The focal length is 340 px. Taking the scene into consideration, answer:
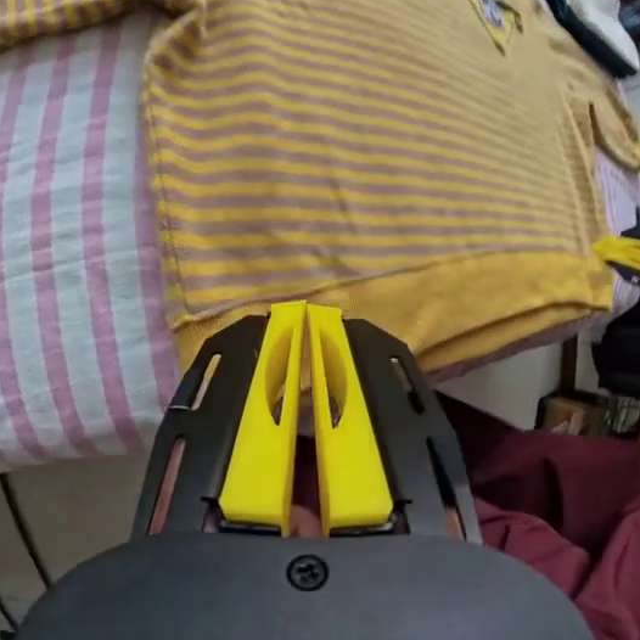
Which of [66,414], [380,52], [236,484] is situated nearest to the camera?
[236,484]

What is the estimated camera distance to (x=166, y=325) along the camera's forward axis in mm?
153

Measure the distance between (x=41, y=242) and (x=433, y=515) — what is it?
0.593 ft

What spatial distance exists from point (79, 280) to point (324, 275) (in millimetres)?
122

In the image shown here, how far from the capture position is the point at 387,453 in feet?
0.240

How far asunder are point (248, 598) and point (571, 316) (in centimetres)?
37.4

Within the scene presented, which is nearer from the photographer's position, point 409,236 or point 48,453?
point 48,453

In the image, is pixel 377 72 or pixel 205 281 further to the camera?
pixel 377 72

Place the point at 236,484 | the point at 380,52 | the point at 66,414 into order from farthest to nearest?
the point at 380,52
the point at 66,414
the point at 236,484

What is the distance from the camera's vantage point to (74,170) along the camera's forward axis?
5.04 inches

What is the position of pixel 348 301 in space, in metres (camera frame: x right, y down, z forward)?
(0.016, -0.010, 0.187)

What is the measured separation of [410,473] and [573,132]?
1.505 ft

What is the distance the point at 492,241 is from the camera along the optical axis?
242mm

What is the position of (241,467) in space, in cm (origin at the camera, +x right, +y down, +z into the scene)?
(-1.6, 3.2, 6.9)

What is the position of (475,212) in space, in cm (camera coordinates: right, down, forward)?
(11.7, -7.9, 23.4)

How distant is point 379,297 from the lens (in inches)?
7.71

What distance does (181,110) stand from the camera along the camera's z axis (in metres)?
0.141

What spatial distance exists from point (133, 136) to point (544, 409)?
1.384 meters

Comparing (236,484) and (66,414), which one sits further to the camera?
(66,414)

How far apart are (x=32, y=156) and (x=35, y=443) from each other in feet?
0.472

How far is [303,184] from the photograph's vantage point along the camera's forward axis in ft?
0.562

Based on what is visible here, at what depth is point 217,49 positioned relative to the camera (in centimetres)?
14.5

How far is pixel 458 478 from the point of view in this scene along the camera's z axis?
69 millimetres
